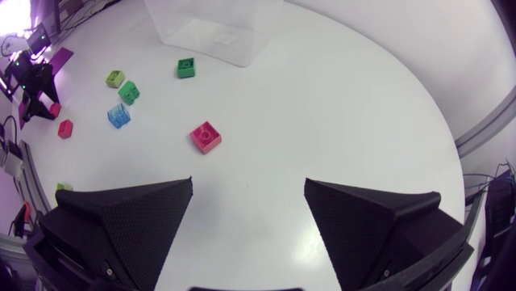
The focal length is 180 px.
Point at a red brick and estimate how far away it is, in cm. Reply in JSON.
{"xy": [205, 137], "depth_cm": 25.4}
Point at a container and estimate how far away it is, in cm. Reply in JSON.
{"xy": [214, 32], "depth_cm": 29.5}
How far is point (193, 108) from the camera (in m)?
0.287
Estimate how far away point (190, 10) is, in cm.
26.0
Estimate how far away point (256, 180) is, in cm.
24.5
